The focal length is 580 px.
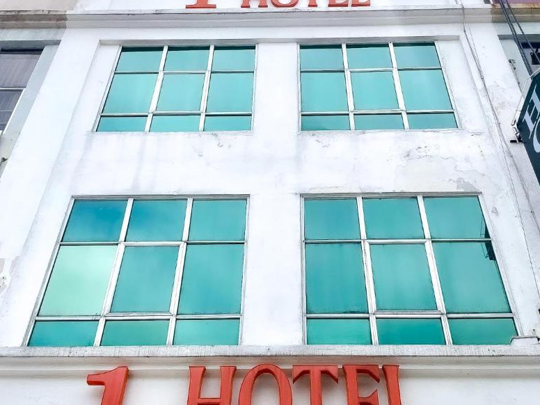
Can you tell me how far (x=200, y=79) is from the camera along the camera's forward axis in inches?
423

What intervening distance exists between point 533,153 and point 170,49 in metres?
6.92

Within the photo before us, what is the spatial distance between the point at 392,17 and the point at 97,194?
6681 millimetres

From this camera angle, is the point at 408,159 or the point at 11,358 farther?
the point at 408,159

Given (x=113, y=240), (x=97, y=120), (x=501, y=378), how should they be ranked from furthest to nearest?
(x=97, y=120)
(x=113, y=240)
(x=501, y=378)

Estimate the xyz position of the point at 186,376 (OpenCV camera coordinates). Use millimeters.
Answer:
(-991, 2079, 6793)

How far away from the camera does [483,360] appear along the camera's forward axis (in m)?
6.64

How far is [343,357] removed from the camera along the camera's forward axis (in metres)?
6.67

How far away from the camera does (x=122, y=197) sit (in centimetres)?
892

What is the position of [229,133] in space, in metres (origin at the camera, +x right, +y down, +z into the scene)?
(-0.67, -1.13, 9.58)

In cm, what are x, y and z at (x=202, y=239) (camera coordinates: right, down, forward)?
(-98, 54, 834)

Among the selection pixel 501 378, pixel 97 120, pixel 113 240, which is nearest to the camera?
pixel 501 378

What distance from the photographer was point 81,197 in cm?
893

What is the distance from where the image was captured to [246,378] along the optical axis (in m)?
6.54

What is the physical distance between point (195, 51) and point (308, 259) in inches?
211

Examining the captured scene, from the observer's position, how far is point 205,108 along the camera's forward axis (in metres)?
10.2

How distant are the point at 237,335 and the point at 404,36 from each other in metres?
6.93

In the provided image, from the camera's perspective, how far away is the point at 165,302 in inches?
301

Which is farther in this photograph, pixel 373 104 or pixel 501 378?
pixel 373 104

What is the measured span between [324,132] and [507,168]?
9.52ft

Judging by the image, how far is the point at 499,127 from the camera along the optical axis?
9380 millimetres

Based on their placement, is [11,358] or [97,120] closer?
[11,358]

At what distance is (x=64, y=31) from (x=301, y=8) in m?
4.81
